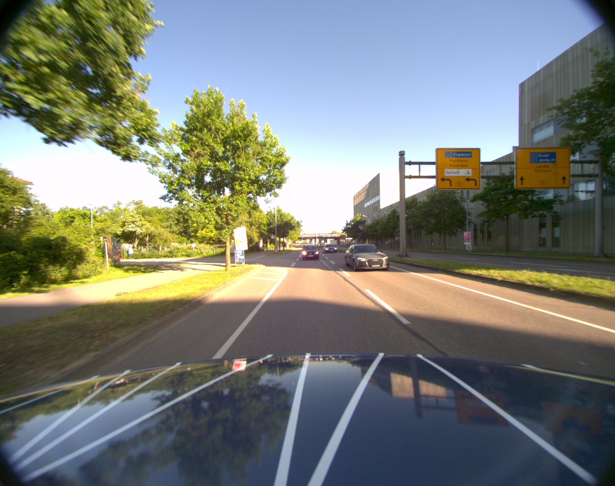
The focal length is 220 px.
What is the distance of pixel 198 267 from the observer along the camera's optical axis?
16892mm

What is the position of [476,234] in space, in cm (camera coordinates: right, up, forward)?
(2780, 184, 3586)

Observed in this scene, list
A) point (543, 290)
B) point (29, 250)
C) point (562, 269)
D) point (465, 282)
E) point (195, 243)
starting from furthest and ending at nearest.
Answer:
point (195, 243)
point (562, 269)
point (29, 250)
point (465, 282)
point (543, 290)

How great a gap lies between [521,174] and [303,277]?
1766cm

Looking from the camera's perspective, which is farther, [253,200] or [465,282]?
[253,200]

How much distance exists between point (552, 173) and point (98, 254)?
105 feet

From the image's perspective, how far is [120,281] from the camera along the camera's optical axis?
10.6 m

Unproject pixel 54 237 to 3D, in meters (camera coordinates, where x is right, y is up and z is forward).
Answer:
(-13.13, 0.43, 11.17)

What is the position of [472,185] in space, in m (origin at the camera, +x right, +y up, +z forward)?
(11.76, 4.31, 15.46)

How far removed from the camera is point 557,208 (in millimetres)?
24245

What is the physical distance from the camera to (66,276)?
1048 centimetres

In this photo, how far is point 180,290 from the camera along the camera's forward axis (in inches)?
320

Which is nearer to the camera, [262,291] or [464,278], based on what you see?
[262,291]

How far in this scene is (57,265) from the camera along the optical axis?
10.5 meters

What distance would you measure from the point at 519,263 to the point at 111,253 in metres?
31.2

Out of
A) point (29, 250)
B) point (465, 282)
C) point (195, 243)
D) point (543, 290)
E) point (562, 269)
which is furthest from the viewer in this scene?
point (195, 243)

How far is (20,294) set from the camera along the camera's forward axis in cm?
779

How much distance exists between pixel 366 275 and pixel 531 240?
3002cm

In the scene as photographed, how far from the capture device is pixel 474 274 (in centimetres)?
855

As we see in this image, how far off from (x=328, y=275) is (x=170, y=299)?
677cm

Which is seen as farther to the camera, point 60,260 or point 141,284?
point 60,260

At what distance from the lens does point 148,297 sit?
7059mm

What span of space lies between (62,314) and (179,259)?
82.4ft
